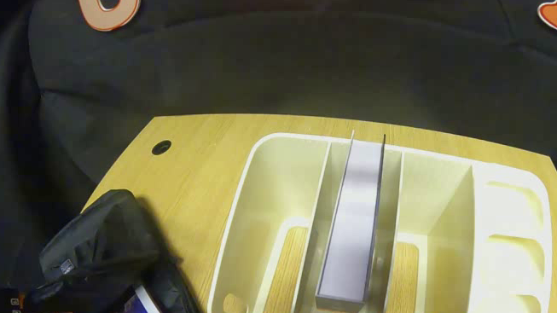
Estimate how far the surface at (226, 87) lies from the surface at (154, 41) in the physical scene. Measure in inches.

8.5 in

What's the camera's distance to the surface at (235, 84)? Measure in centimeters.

57.2 cm

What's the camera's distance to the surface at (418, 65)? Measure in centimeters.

39.2 cm

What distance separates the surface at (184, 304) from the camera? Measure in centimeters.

31.7 cm

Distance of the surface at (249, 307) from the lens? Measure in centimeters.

30.6 cm

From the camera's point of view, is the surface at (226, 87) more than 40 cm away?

yes

